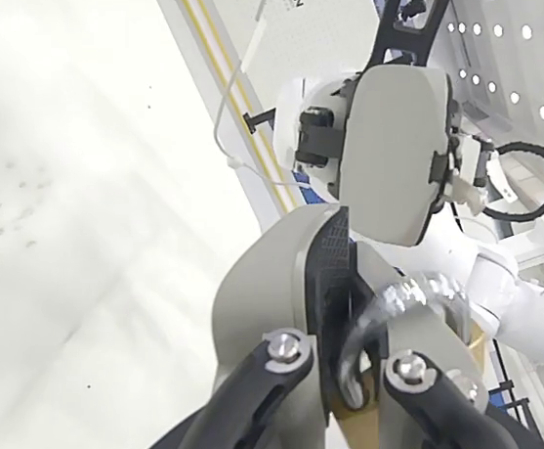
Give me the depth of point (326, 44).
A) 317.0 cm
B) 690.8 cm
C) 145.4 cm
D) 66.7 cm
A
Tell me how far it is between point (11, 95) and point (325, 58).
A) 308.2 cm
B) 616.5 cm
A
distance from camera to point (11, 95)?
A) 14.7 cm
B) 23.1 cm
C) 36.1 cm
D) 56.6 cm
C
Give the depth of point (321, 47) relative to the camera.
A) 465.2 cm
B) 218.4 cm
C) 318.7 cm
D) 149.6 cm
C
How far away does point (200, 220) sit from the point where this was shot?
A) 60.3 cm
B) 99.0 cm
A
